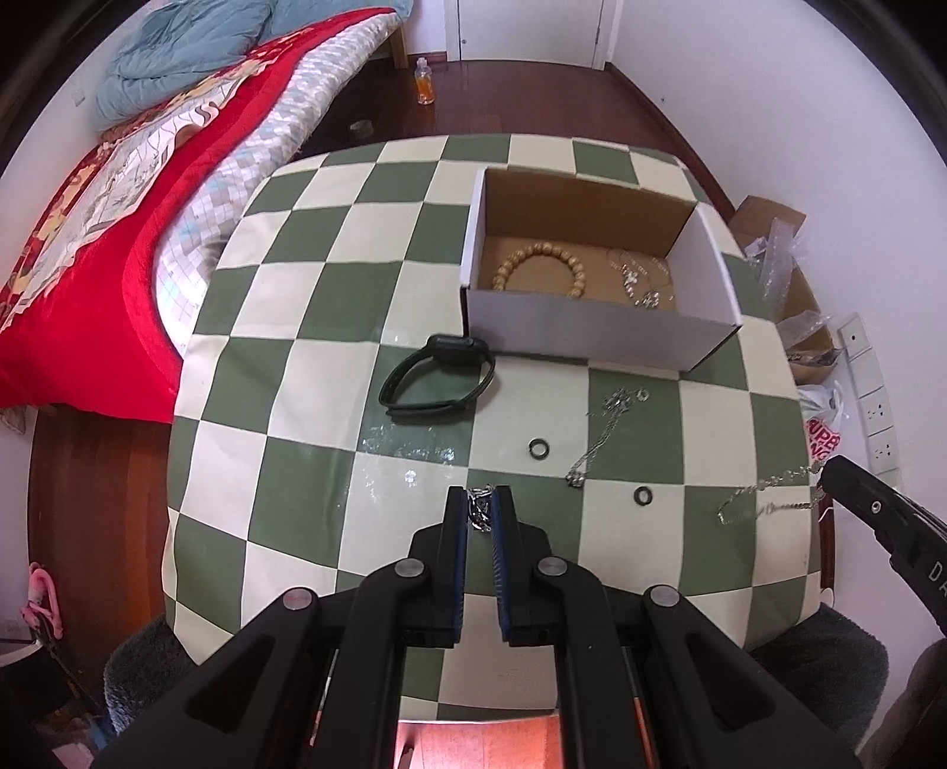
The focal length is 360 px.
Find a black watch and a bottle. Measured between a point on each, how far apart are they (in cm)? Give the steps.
Black watch: at (448, 351), depth ≈ 23.0 cm
Bottle: at (425, 94), depth ≈ 114.0 cm
Offset in the image plane ≈ 130.0 cm
Depth offset = 114.0 - 23.0 = 91.0 cm
Straight-line distance = √(offset in the image plane² + depth offset²) = √(130.0² + 91.0²) = 158.7 cm
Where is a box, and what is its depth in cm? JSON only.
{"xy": [518, 206], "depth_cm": 26.3}
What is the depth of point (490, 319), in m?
0.220
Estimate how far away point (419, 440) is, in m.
0.237
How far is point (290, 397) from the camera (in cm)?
24.8
